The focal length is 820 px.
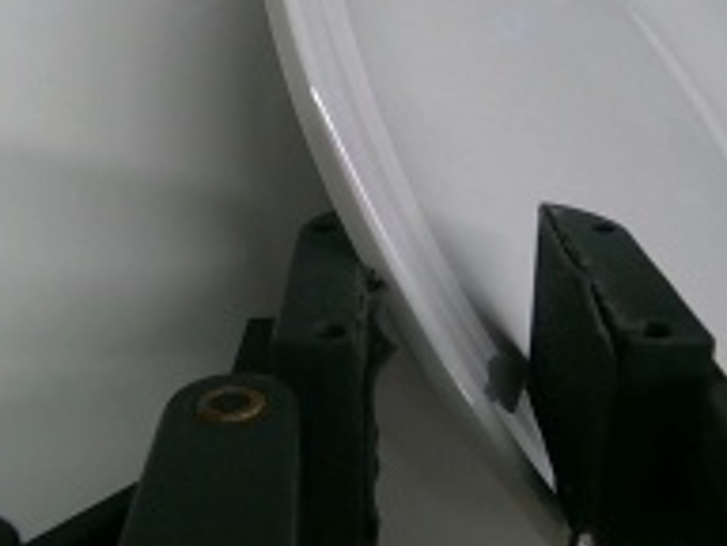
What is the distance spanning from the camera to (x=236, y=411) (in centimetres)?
6.9

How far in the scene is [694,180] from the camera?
20.4cm

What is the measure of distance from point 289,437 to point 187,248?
0.046m

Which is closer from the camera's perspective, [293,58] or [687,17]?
[293,58]

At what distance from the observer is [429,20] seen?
0.535 ft

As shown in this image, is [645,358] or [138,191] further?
[138,191]

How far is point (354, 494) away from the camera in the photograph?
0.252ft

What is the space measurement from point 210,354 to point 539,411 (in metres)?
0.041

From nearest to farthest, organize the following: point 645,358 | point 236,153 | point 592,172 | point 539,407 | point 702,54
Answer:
point 645,358 < point 539,407 < point 236,153 < point 592,172 < point 702,54

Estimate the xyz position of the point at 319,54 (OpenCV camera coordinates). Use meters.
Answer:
(-0.005, -0.025, 0.092)

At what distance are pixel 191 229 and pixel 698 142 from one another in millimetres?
155

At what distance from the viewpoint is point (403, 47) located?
152 mm

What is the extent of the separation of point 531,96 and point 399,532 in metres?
0.104

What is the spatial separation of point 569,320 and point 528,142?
0.092 meters

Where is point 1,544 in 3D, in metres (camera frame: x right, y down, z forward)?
(-0.025, 0.019, 0.058)

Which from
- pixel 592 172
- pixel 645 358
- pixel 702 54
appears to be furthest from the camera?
pixel 702 54

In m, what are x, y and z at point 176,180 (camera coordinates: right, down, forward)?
(-0.025, -0.012, 0.109)

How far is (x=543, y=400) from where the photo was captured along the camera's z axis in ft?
0.302

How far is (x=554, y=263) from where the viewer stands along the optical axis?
8.9cm

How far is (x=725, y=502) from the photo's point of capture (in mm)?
63

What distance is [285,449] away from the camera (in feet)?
0.211

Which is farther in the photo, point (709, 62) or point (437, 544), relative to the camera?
point (709, 62)
